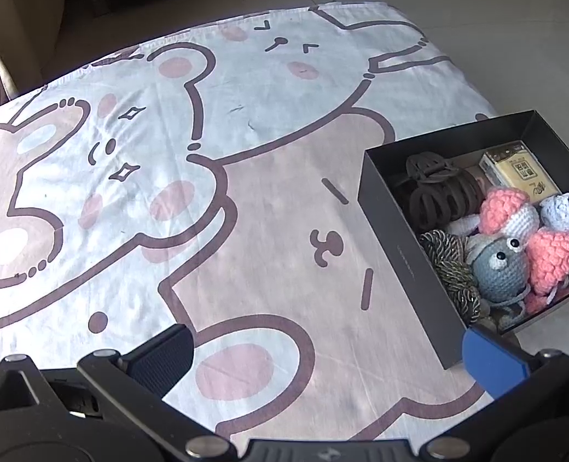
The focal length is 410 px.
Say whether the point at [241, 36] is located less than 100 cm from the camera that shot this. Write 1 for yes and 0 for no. 1
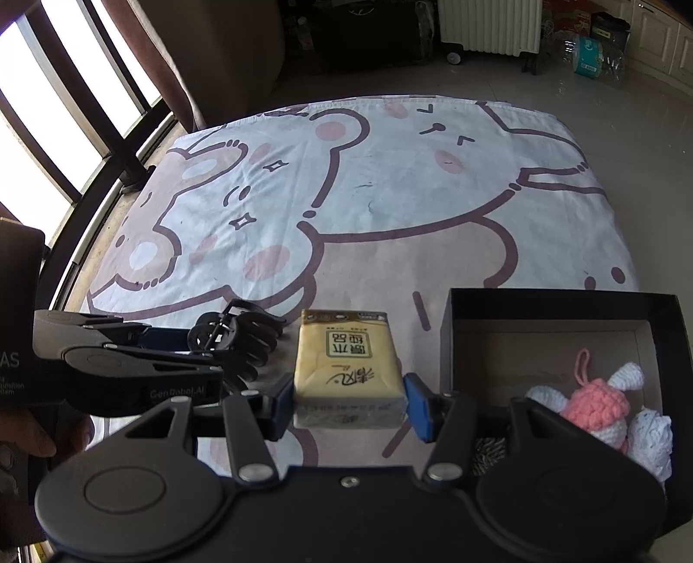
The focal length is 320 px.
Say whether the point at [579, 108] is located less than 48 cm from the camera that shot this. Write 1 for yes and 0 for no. 0
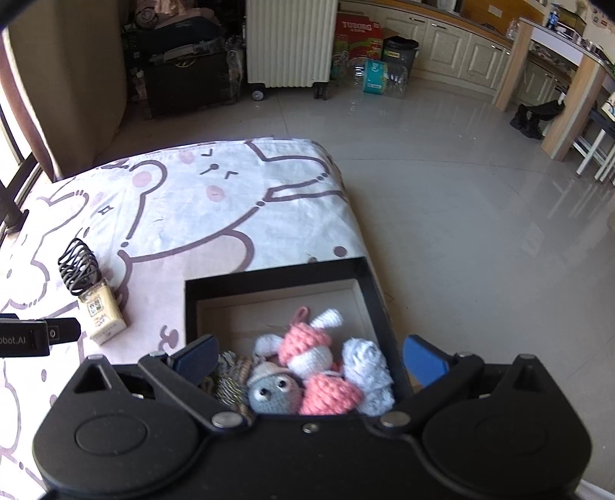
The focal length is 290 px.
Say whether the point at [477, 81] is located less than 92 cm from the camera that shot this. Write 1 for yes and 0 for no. 0
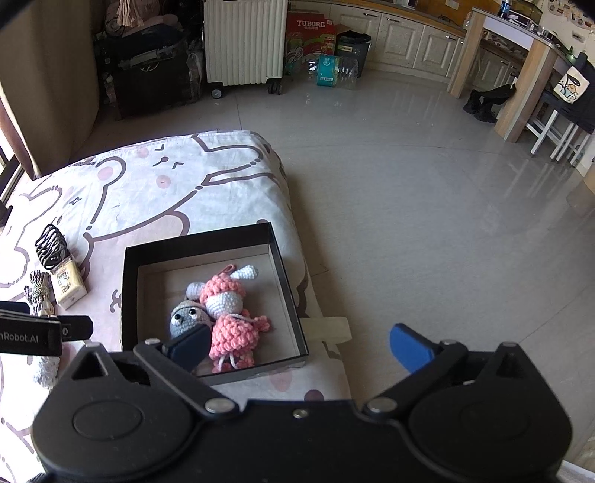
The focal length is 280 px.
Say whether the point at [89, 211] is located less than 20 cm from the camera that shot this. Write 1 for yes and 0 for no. 0
